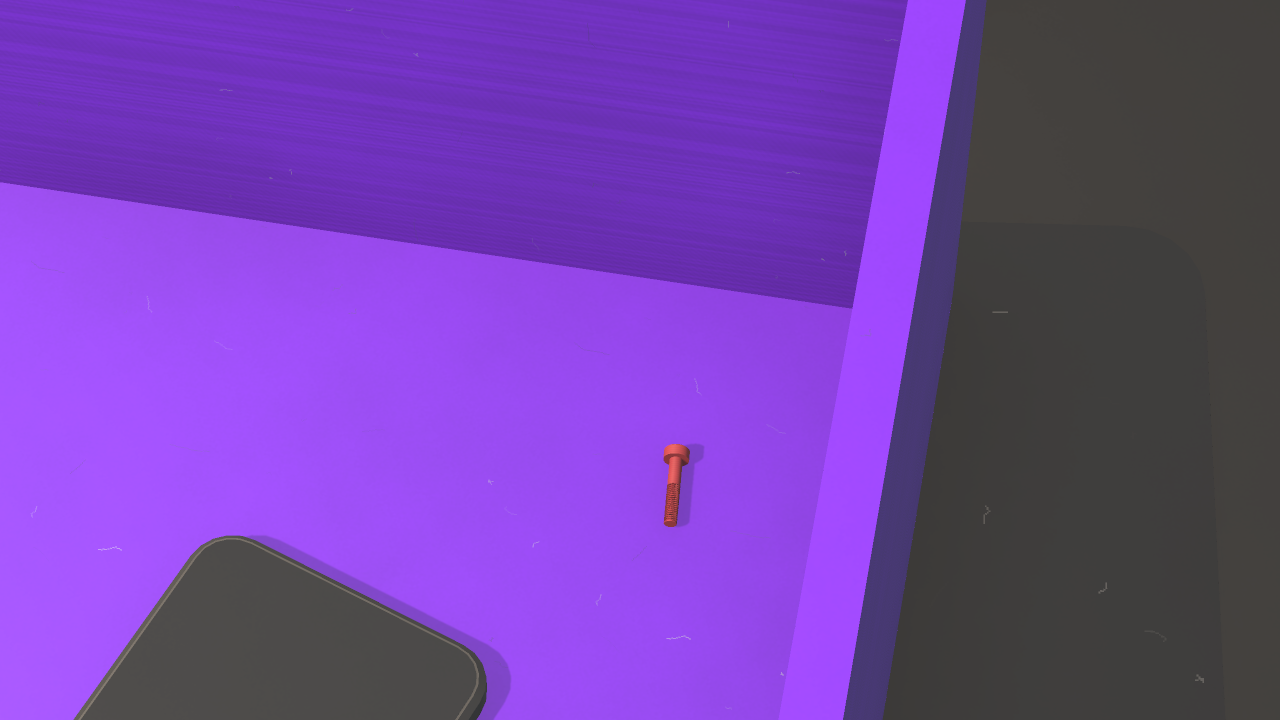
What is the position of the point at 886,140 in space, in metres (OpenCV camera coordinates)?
(0.041, -0.037, 0.708)

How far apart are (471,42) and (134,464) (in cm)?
12.4

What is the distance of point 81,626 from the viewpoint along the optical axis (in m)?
0.91

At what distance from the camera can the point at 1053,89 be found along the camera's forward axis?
3.235 feet

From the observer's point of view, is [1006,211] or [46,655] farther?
[1006,211]

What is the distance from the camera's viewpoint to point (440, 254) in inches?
37.67

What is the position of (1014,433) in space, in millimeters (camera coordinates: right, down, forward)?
(83, 16, 935)

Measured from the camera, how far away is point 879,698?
0.85 meters

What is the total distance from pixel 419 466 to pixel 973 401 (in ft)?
0.41

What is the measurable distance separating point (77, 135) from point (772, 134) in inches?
6.37

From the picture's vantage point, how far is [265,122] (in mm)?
928

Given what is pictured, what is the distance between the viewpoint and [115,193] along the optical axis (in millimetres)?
963

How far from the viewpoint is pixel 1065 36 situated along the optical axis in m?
0.99

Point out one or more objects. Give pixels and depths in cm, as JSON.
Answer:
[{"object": "bolt", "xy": [675, 463], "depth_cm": 92.2}]

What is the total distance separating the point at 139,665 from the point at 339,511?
5.9cm

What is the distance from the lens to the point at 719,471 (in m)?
0.93

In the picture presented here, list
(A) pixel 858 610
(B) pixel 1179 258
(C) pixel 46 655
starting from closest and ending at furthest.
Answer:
1. (A) pixel 858 610
2. (C) pixel 46 655
3. (B) pixel 1179 258

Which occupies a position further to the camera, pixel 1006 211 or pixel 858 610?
pixel 1006 211
